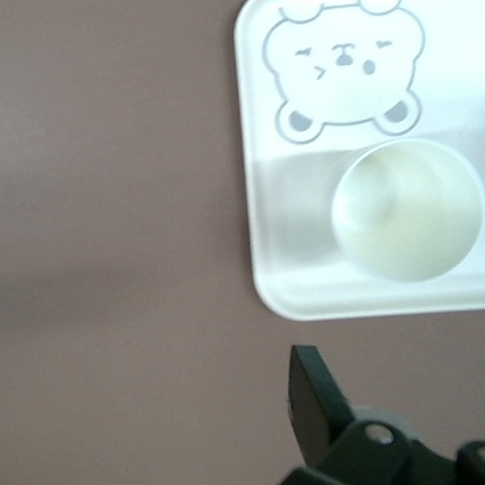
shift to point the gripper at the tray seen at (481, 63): Right 21.2 centimetres, up 11.8 centimetres.
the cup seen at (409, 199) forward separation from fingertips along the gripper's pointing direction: 18.6 centimetres.
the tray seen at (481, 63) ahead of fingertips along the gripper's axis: 18.3 centimetres.
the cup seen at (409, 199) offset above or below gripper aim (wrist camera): Up 3.0 centimetres.
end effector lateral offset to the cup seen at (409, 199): Right 17.0 centimetres.
